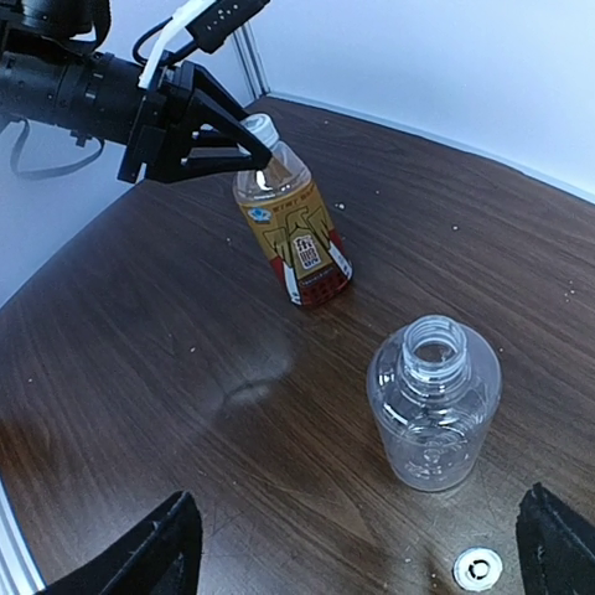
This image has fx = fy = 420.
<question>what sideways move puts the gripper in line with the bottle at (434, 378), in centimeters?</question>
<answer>It's 3.3 centimeters right.</answer>
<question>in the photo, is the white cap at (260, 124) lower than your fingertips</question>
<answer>No.</answer>
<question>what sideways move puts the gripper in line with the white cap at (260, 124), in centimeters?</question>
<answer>It's 6.8 centimeters left.</answer>
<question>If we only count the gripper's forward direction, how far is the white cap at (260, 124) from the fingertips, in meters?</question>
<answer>Looks like 0.242 meters.</answer>
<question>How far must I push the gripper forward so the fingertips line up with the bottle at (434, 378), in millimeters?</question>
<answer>The bottle at (434, 378) is 84 millimeters ahead.</answer>
